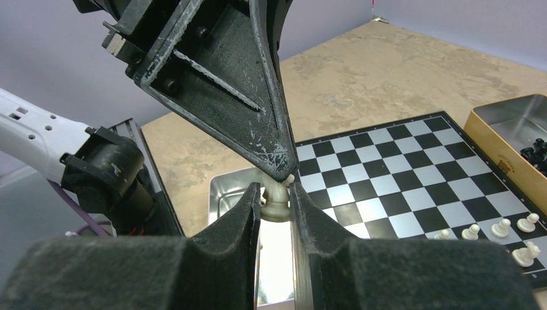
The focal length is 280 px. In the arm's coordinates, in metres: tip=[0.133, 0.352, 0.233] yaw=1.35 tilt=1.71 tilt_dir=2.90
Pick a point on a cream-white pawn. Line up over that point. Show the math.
Cream-white pawn: at (500, 228)
Going straight down, the gripper lands at: (275, 188)
Error right in the image ≈ 0.222 m
Error up in the image ≈ 0.075 m, after correcting for the viewing angle (in raw pixels, the point is below the landing spot)
Image right, in the arm's axes = (cos(yaw), sin(yaw)) = (cos(1.35), sin(1.35)) = (0.219, 0.976)
Image up, in the arm's axes = (-sin(yaw), cos(yaw)) = (-0.976, 0.219)
Move = error right × image right + error up × image up = 0.222 × (0.219, 0.976) + 0.075 × (-0.976, 0.219) = (-0.025, 0.233) m
Target = tip + move = (0.133, 0.352) + (-0.025, 0.233) = (0.108, 0.585) m
Distance to move = √((-0.025)² + 0.233²) = 0.234 m
Already lined up (within 0.02 m)? 0.234 ≥ 0.02, so no
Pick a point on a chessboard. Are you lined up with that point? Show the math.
Chessboard: at (399, 177)
Going straight down, the gripper lands at: (275, 188)
Error right in the image ≈ 0.139 m
Error up in the image ≈ 0.167 m
Image right, in the arm's axes = (cos(yaw), sin(yaw)) = (cos(1.35), sin(1.35)) = (0.219, 0.976)
Image up, in the arm's axes = (-sin(yaw), cos(yaw)) = (-0.976, 0.219)
Move = error right × image right + error up × image up = 0.139 × (0.219, 0.976) + 0.167 × (-0.976, 0.219) = (-0.133, 0.172) m
Target = tip + move = (0.133, 0.352) + (-0.133, 0.172) = (0.000, 0.524) m
Distance to move = √((-0.133)² + 0.172²) = 0.217 m
Lined up (within 0.02 m)? 0.217 ≥ 0.02, so no
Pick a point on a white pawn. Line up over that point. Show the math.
White pawn: at (525, 223)
Going straight down, the gripper lands at: (275, 188)
Error right in the image ≈ 0.251 m
Error up in the image ≈ 0.080 m, after correcting for the viewing angle (in raw pixels, the point is below the landing spot)
Image right, in the arm's axes = (cos(yaw), sin(yaw)) = (cos(1.35), sin(1.35)) = (0.219, 0.976)
Image up, in the arm's axes = (-sin(yaw), cos(yaw)) = (-0.976, 0.219)
Move = error right × image right + error up × image up = 0.251 × (0.219, 0.976) + 0.080 × (-0.976, 0.219) = (-0.023, 0.262) m
Target = tip + move = (0.133, 0.352) + (-0.023, 0.262) = (0.110, 0.614) m
Distance to move = √((-0.023)² + 0.262²) = 0.263 m
Already lined up (within 0.02 m)? 0.263 ≥ 0.02, so no
